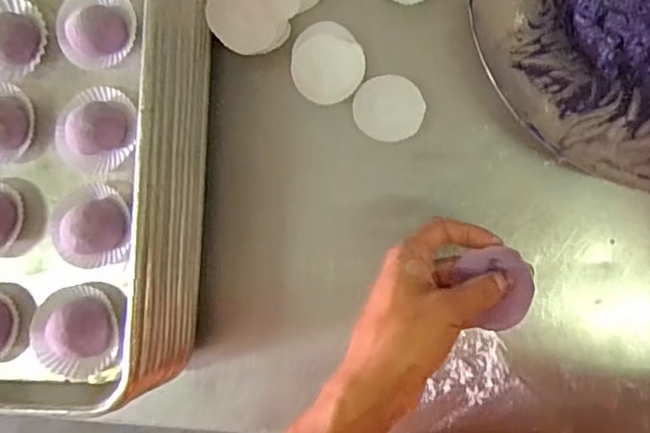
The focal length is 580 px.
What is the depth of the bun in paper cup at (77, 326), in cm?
39.5
